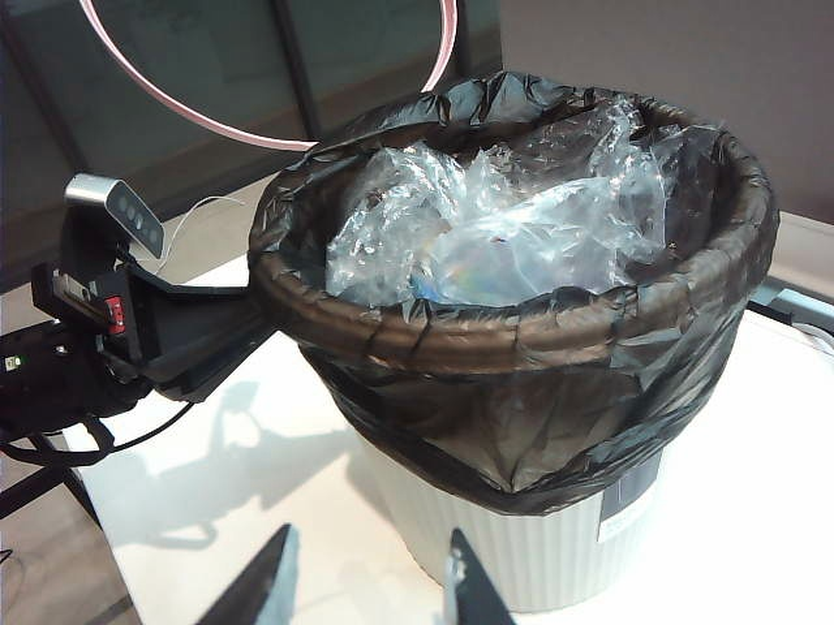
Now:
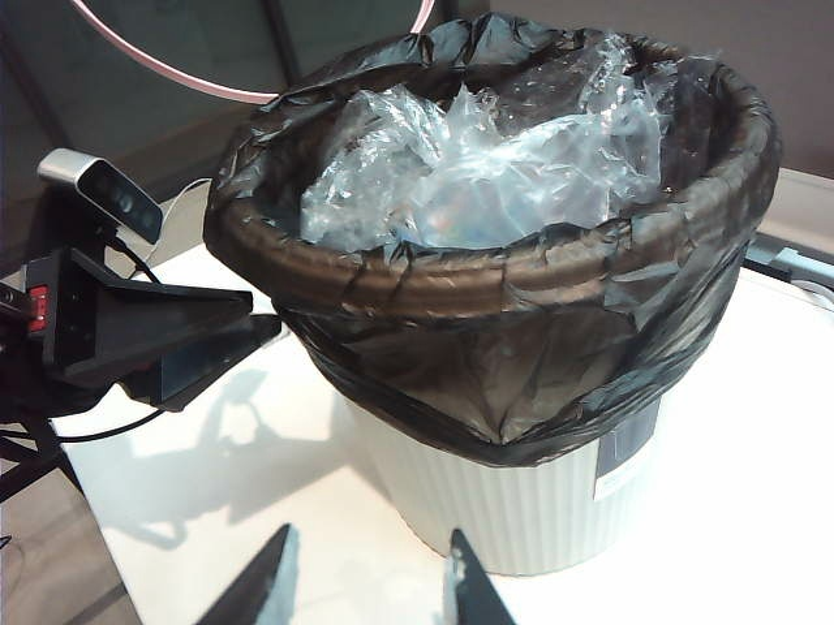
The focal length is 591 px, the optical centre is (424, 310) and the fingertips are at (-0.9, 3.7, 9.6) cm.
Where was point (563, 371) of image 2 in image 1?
[572, 425]
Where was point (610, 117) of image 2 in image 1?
[618, 185]
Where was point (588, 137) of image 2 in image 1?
[597, 202]
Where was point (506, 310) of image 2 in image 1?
[517, 368]
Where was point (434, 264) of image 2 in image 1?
[451, 323]
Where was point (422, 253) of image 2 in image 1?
[440, 310]
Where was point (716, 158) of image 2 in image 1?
[718, 226]
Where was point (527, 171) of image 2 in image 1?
[539, 232]
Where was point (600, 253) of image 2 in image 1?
[607, 319]
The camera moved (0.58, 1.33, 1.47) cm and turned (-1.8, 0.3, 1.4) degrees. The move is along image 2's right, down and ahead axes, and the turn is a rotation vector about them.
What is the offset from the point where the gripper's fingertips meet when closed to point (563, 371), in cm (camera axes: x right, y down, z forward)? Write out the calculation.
Match in image 1: (572, 425)
Lens distortion: small
Corrected for the turn = (572, 425) rotated by (1.8, -0.3, -1.4) degrees = (570, 402)
Disparity in y = 402 - 371 = 31 px
Pixels from centre = 402 - 310 = 92 px
Depth = (focal length * move down - pixels from centre * move ahead) / disparity = (591 * 1.33 - 92 * 1.47) / 31 = (786.03 - 135.24) / 31 = 650.79 / 31 = 21.0 cm
Right of the camera = (x - centre x) * depth / focal length = (563 - 424) * 21.0 / 591 = 4.9 cm
Down from the camera = (y - centre y) * depth / focal length = (371 - 310) * 21.0 / 591 = 2.2 cm
Offset = (right, down, depth) - fingertips = (4.9, 2.2, 21.0) - (-0.9, 3.7, 9.6) = (5.8, -1.5, 11.4) cm
Between the fingers? no
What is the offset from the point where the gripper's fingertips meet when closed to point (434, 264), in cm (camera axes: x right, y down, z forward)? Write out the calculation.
Match in image 1: (451, 323)
Lens distortion: small
Corrected for the turn = (451, 323) rotated by (1.8, -0.3, -1.4) degrees = (448, 304)
Disparity in y = 304 - 264 = 40 px
Pixels from centre = 304 - 310 = -6 px
Depth = (focal length * move down - pixels from centre * move ahead) / disparity = (591 * 1.33 - (-6) * 1.47) / 40 = (786.03 - (-8.82)) / 40 = 794.85 / 40 = 19.9 cm
Right of the camera = (x - centre x) * depth / focal length = (434 - 424) * 19.9 / 591 = 0.3 cm
Down from the camera = (y - centre y) * depth / focal length = (264 - 310) * 19.9 / 591 = -1.5 cm
Offset = (right, down, depth) - fingertips = (0.3, -1.5, 19.9) - (-0.9, 3.7, 9.6) = (1.2, -5.2, 10.3) cm
Between the fingers? no
